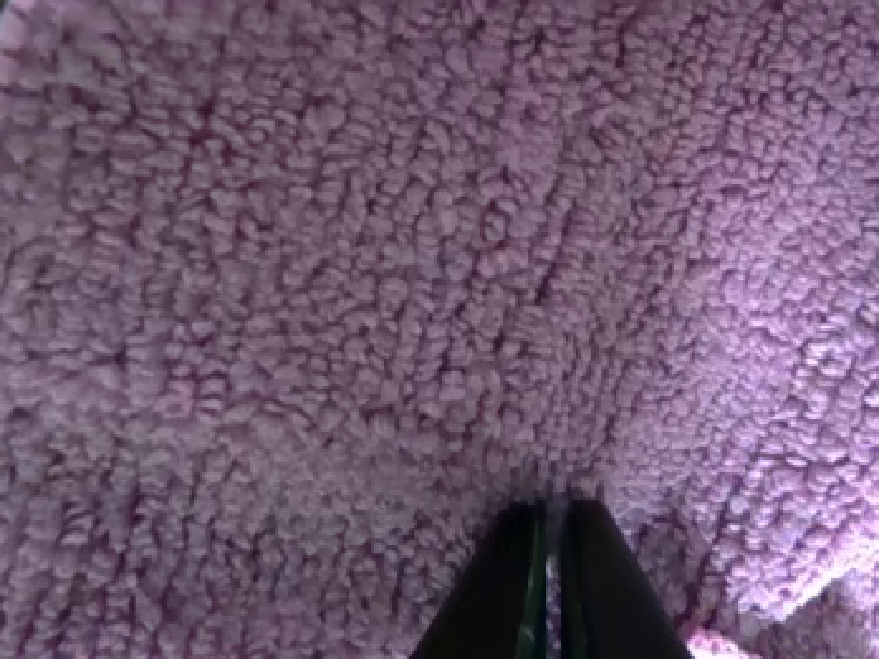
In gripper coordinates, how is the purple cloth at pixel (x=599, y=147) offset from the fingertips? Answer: 0.2 inches right, 1.8 inches up, 0.3 inches forward.
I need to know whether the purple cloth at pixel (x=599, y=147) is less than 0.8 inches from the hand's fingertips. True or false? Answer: False.
